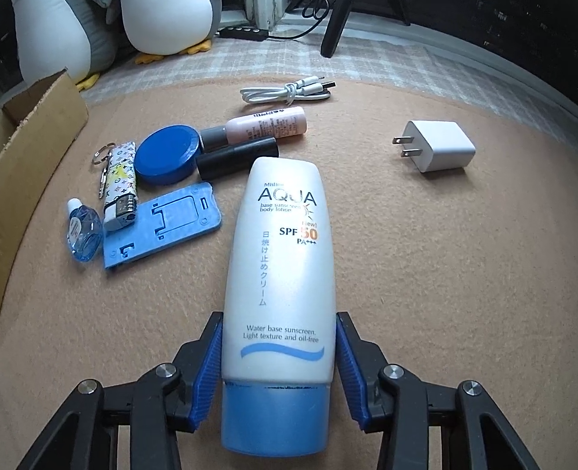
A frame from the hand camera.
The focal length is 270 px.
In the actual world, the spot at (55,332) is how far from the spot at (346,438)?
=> 18.1 centimeters
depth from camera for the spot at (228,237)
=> 15.0 centimeters
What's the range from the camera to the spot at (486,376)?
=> 11.1 centimeters
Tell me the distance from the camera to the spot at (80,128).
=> 20.4 centimeters
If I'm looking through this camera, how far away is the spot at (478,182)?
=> 17.5 centimeters
